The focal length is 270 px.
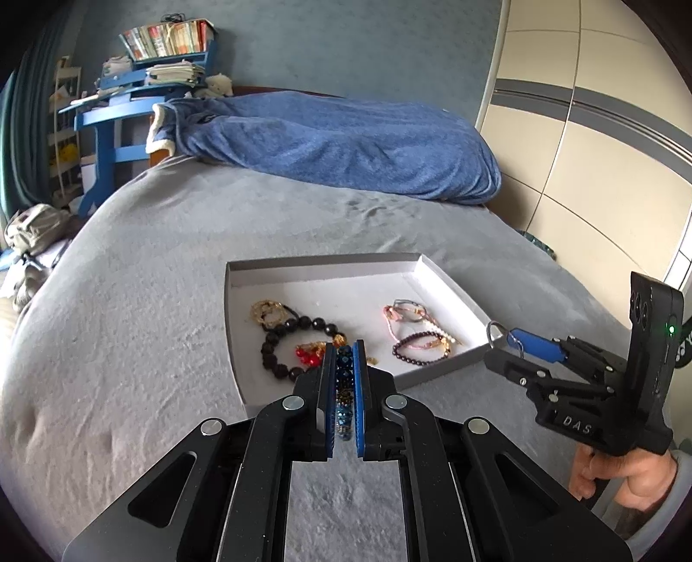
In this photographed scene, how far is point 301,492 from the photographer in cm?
14.6

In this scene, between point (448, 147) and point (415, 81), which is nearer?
point (448, 147)

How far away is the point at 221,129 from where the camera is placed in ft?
2.392

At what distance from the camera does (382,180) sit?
891 millimetres

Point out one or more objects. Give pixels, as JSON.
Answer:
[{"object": "grey sleeve", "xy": [675, 489]}]

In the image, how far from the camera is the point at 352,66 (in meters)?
1.266

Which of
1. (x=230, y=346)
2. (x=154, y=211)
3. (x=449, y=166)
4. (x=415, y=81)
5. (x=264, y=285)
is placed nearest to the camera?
(x=230, y=346)

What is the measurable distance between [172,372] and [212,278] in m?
0.151

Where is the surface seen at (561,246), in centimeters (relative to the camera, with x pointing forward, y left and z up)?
(109.9, -117.5, 21.6)

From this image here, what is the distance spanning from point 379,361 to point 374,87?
5.829 ft

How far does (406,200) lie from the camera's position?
0.862m

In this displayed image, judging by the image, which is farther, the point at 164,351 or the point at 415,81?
the point at 415,81

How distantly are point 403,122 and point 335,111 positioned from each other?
0.290 m

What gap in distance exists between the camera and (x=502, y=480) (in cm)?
4.1

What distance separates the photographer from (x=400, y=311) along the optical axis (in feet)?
1.102

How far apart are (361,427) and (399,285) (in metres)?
0.328

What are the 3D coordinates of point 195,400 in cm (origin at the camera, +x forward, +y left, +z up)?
(18.3, 12.6, -9.6)

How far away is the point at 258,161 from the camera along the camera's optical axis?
2.620 ft
